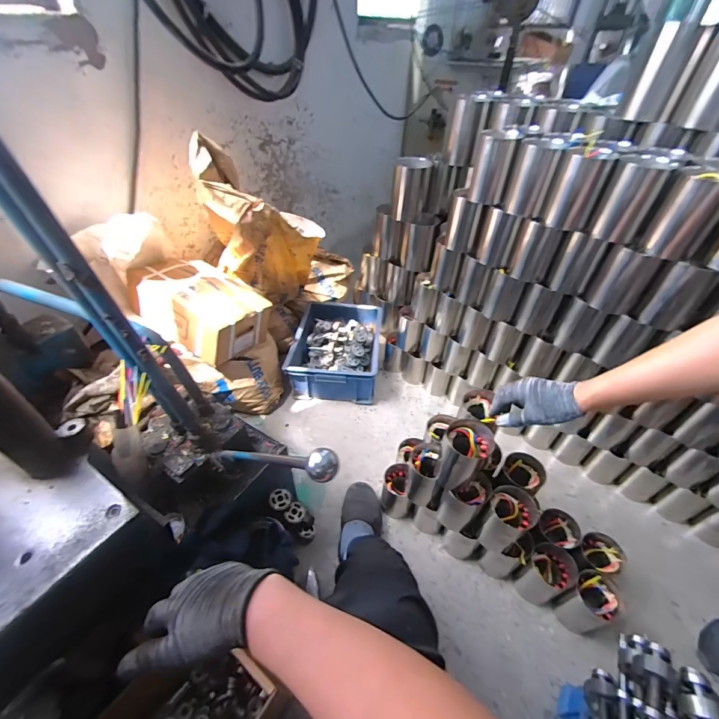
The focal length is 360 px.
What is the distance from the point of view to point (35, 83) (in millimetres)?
776

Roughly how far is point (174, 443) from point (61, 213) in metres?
0.662

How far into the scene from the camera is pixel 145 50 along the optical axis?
0.909 m

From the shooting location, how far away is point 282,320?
1.360m

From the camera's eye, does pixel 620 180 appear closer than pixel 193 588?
No

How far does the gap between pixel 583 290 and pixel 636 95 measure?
0.453 metres

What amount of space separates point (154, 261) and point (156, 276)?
91 millimetres

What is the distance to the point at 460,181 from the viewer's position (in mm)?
1165

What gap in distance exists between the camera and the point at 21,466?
513 mm

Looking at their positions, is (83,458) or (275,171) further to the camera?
(275,171)

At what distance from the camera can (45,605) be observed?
416mm

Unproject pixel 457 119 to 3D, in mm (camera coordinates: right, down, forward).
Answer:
(280, -683, 1059)

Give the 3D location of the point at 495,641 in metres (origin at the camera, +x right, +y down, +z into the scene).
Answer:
(0.285, 0.598, 0.722)

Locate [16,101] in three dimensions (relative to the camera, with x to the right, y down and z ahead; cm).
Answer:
(-70.6, -52.8, 75.1)

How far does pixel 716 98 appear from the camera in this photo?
2.507ft

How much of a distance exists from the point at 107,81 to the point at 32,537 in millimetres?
1008

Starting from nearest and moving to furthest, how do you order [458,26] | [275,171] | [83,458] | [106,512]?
[106,512]
[83,458]
[275,171]
[458,26]

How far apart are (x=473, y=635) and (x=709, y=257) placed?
868 millimetres

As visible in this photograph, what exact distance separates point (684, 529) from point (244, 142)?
177.7 centimetres

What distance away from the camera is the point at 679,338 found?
1.693 feet

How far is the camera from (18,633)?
0.399 meters

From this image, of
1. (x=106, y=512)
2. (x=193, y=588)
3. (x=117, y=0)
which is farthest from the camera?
(x=117, y=0)
